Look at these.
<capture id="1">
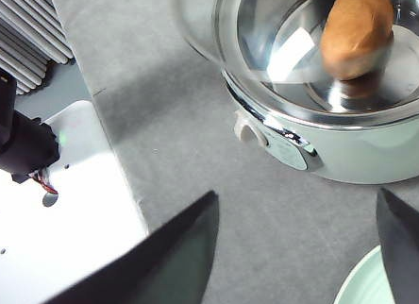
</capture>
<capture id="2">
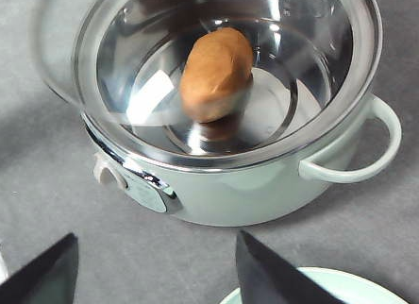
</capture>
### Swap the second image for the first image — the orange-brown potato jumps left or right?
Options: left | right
right

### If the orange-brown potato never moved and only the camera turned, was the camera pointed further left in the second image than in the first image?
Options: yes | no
no

